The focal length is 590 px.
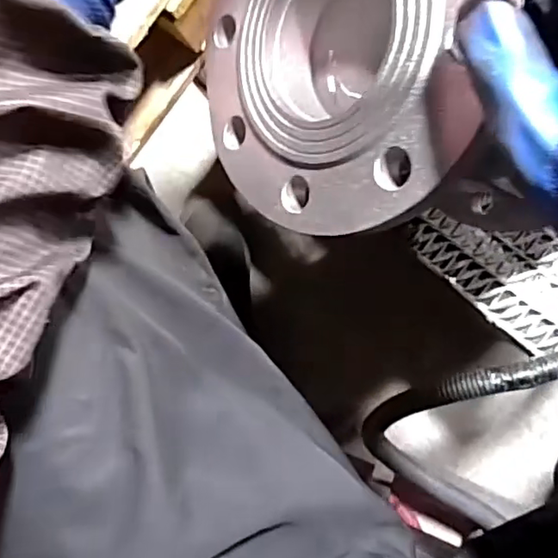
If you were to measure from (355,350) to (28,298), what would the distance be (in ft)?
1.94

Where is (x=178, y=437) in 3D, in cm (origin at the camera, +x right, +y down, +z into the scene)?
(-5.2, 8.1, 32.3)

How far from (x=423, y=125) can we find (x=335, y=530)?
0.27m

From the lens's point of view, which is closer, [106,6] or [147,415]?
[106,6]

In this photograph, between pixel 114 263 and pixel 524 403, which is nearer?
pixel 114 263

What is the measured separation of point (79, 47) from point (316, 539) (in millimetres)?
311

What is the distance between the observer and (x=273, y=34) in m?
0.31

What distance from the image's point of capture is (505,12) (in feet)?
0.64

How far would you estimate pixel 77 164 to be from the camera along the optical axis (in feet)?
0.78

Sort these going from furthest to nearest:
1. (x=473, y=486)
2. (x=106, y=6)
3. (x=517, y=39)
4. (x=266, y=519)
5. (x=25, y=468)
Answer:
(x=473, y=486)
(x=266, y=519)
(x=25, y=468)
(x=106, y=6)
(x=517, y=39)

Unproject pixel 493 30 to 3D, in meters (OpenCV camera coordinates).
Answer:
(0.076, -0.088, 0.196)

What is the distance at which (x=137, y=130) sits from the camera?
2.316 ft

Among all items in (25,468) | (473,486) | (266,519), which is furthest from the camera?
(473,486)

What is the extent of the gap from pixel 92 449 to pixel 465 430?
51.0 centimetres

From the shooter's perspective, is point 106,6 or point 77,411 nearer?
point 106,6

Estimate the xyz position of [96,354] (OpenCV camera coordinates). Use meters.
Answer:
(-0.090, 0.035, 0.300)

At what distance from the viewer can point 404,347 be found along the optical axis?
29.58 inches

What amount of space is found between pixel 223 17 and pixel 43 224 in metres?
0.17

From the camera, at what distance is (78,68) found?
229 mm

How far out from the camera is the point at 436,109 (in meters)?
0.24

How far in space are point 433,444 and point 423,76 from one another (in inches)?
21.60

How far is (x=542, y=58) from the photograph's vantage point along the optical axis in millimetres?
189

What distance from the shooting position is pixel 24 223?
239 mm
